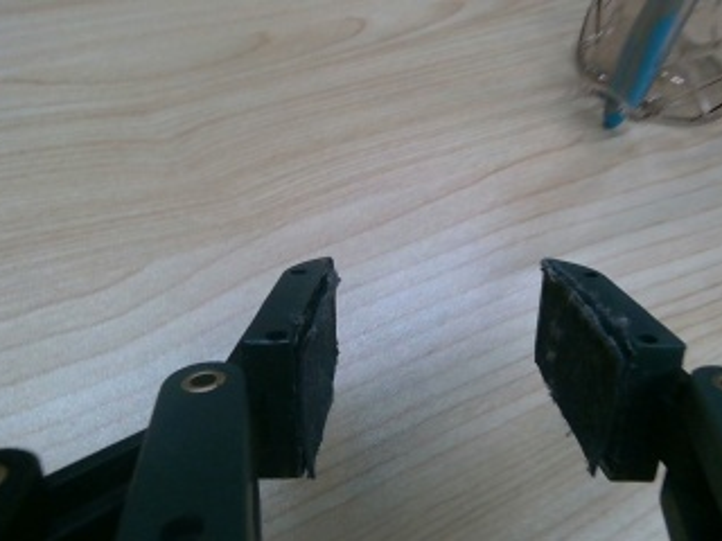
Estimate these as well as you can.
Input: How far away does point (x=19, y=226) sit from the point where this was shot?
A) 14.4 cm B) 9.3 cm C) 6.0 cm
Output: A) 14.4 cm
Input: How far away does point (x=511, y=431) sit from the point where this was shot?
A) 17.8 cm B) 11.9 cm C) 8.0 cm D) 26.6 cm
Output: B) 11.9 cm
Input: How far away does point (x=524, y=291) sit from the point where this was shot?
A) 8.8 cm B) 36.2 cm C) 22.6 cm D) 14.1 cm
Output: D) 14.1 cm
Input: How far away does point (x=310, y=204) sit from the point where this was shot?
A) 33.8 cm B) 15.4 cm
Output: B) 15.4 cm
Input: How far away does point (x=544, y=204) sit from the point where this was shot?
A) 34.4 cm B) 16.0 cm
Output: B) 16.0 cm
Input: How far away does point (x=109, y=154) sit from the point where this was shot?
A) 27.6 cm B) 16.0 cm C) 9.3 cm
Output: B) 16.0 cm
